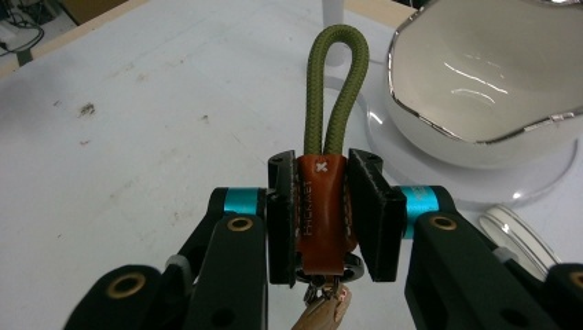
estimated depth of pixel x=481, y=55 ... 24 cm
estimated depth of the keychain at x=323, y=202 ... 9 cm
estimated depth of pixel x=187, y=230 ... 25 cm
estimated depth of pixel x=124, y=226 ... 26 cm
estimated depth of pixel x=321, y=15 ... 40 cm
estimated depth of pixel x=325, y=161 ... 10 cm
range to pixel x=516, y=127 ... 24 cm
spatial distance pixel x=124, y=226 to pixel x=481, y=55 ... 34 cm
